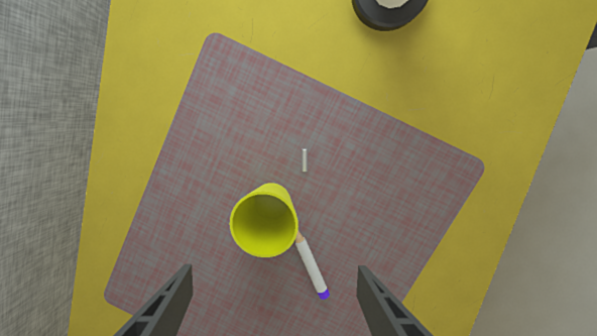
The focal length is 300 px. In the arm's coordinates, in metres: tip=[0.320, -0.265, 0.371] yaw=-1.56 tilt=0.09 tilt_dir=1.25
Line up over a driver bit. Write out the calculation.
Driver bit: pixel (305, 159)
Spot straight below the gripper: (292, 172)
Gap right in the image ~ 0.017 m
Gap up in the image ~ 0.019 m
Image right, in the arm's axes = (cos(yaw), sin(yaw)) = (cos(-1.56), sin(-1.56)) = (0.011, -1.000)
Image up, in the arm's axes = (-sin(yaw), cos(yaw)) = (1.000, 0.011)
Move = gap right * image right + gap up * image up = 0.017 * (0.011, -1.000) + 0.019 * (1.000, 0.011) = (0.019, -0.017) m
Target = tip + move = (0.320, -0.265) + (0.019, -0.017) = (0.339, -0.282) m
Distance to move = sqrt(0.019**2 + (-0.017)**2) = 0.025 m
Already lined up (within 0.02 m)? 0.025 >= 0.02, so no
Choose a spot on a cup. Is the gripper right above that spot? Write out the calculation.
Cup: pixel (264, 221)
Spot straight below the gripper: (292, 172)
Gap right in the image ~ -0.037 m
Gap up in the image ~ -0.067 m
Image right, in the arm's axes = (cos(yaw), sin(yaw)) = (cos(-1.56), sin(-1.56)) = (0.011, -1.000)
Image up, in the arm's axes = (-sin(yaw), cos(yaw)) = (1.000, 0.011)
Move = gap right * image right + gap up * image up = -0.037 * (0.011, -1.000) + (-0.067) * (1.000, 0.011) = (-0.067, 0.036) m
Target = tip + move = (0.320, -0.265) + (-0.067, 0.036) = (0.253, -0.229) m
Distance to move = sqrt((-0.067)**2 + 0.036**2) = 0.076 m
Lined up (within 0.02 m)? 0.076 >= 0.02, so no
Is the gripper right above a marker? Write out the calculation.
Marker: pixel (312, 266)
Spot straight below the gripper: (292, 172)
Gap right in the image ~ 0.031 m
Gap up in the image ~ -0.130 m
Image right, in the arm's axes = (cos(yaw), sin(yaw)) = (cos(-1.56), sin(-1.56)) = (0.011, -1.000)
Image up, in the arm's axes = (-sin(yaw), cos(yaw)) = (1.000, 0.011)
Move = gap right * image right + gap up * image up = 0.031 * (0.011, -1.000) + (-0.130) * (1.000, 0.011) = (-0.130, -0.032) m
Target = tip + move = (0.320, -0.265) + (-0.130, -0.032) = (0.190, -0.297) m
Distance to move = sqrt((-0.130)**2 + (-0.032)**2) = 0.134 m
Lined up (within 0.02 m)? 0.134 >= 0.02, so no
